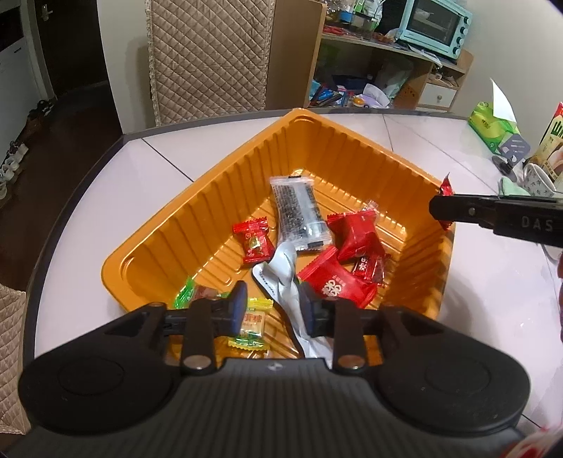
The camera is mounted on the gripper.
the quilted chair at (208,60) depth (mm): 765
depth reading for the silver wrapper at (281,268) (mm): 207
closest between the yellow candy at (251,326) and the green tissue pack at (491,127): yellow candy
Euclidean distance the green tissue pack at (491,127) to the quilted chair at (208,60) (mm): 897
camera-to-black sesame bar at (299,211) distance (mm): 249
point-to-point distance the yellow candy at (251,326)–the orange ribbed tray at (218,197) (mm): 109
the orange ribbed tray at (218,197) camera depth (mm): 219
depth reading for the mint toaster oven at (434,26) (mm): 765
